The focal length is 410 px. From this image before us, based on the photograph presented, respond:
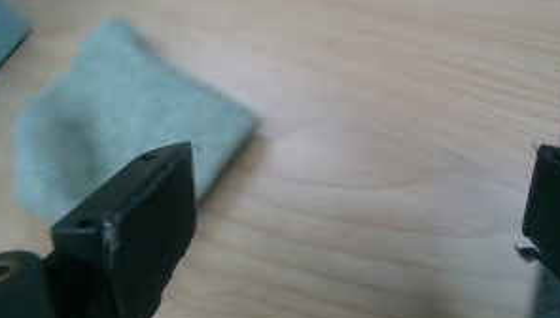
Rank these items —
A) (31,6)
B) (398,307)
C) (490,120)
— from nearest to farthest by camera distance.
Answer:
(398,307), (490,120), (31,6)

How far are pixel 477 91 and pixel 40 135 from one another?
6.51 inches

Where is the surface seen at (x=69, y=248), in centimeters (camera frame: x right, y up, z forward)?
(-3.2, -1.4, 6.7)

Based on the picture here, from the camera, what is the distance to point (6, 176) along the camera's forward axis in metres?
0.174

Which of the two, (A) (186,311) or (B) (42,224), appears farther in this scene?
(B) (42,224)

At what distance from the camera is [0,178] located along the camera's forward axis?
17.4 centimetres

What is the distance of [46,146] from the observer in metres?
0.151

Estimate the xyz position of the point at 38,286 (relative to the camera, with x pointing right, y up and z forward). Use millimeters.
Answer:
(-33, -18, 60)

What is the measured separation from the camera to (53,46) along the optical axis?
0.203 meters

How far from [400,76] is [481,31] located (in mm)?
44

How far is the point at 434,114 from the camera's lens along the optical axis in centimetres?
15.8

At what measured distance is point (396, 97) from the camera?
164 mm

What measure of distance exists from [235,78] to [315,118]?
0.041 metres

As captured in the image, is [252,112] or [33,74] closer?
[252,112]

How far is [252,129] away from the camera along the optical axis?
0.162 metres

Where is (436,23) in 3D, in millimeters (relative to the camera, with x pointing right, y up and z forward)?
(70, 61, 177)

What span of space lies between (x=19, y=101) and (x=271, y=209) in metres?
0.126

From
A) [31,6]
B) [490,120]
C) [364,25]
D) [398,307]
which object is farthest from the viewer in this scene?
[31,6]

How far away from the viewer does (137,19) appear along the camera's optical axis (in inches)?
8.00

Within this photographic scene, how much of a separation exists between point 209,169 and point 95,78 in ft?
0.194

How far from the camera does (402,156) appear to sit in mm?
152

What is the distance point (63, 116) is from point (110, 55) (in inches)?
1.14

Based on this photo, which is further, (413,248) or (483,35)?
(483,35)
